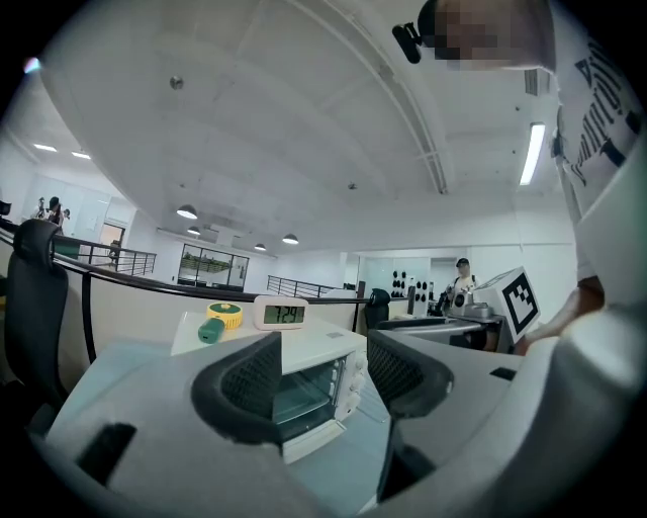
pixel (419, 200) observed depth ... 11 feet
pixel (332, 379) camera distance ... 1 foot
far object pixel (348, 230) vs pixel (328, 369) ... pixel (348, 230)
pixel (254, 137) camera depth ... 8 feet
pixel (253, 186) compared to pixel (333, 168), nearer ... pixel (333, 168)
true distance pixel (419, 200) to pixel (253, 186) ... 15 feet
